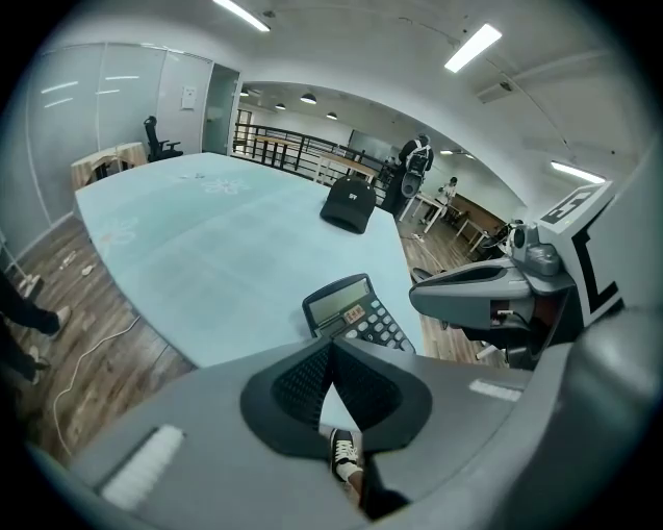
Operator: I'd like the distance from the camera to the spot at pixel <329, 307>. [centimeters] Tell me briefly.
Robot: The camera sees the spot at pixel <329, 307> at a depth of 17.7 cm.
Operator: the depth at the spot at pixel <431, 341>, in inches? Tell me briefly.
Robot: The z-distance from the camera to the spot at pixel <431, 341> is 45.6 in.
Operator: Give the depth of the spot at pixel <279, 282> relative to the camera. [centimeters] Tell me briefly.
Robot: From where the picture was taken, the spot at pixel <279, 282> is about 22.5 cm away.
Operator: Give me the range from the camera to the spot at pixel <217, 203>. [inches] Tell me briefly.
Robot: The distance between the lens and the spot at pixel <217, 203> is 12.8 in.
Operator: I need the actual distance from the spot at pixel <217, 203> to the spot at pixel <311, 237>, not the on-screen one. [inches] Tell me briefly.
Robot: The distance from the spot at pixel <217, 203> to the spot at pixel <311, 237> is 10.2 in.
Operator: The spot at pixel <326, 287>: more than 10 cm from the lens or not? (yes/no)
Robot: Yes
